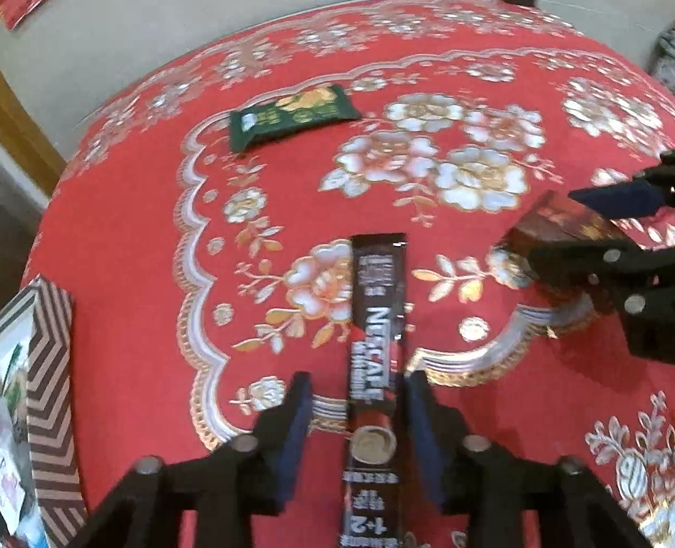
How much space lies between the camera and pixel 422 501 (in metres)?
0.10

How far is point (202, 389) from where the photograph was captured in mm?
137

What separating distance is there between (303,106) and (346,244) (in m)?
0.13

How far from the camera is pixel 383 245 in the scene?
0.15 meters

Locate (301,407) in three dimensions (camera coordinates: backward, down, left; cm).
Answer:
(-9.6, 4.1, 1.2)

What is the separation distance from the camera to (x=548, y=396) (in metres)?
0.11

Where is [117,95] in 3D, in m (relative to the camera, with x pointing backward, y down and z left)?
(-0.418, -0.321, 0.392)

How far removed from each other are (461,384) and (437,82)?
0.24 metres

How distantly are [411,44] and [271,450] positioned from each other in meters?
0.38

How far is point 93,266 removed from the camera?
0.648ft

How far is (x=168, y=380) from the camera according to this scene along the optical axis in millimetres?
142

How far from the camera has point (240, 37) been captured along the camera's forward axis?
15.95 inches

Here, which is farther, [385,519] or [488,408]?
[488,408]

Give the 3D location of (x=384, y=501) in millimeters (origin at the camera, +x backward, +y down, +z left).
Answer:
(-91, 77, -15)

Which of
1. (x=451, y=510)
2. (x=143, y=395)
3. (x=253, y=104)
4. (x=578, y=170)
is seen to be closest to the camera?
(x=451, y=510)

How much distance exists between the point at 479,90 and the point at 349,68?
0.12m

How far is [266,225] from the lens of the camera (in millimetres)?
178

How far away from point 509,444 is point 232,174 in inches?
8.70

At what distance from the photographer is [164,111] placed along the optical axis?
30.2 cm

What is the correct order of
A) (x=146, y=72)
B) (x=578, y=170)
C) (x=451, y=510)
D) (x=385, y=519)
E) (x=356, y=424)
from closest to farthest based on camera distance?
1. (x=451, y=510)
2. (x=385, y=519)
3. (x=356, y=424)
4. (x=578, y=170)
5. (x=146, y=72)

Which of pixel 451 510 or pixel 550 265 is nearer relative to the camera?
pixel 451 510

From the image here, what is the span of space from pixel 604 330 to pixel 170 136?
0.36 meters
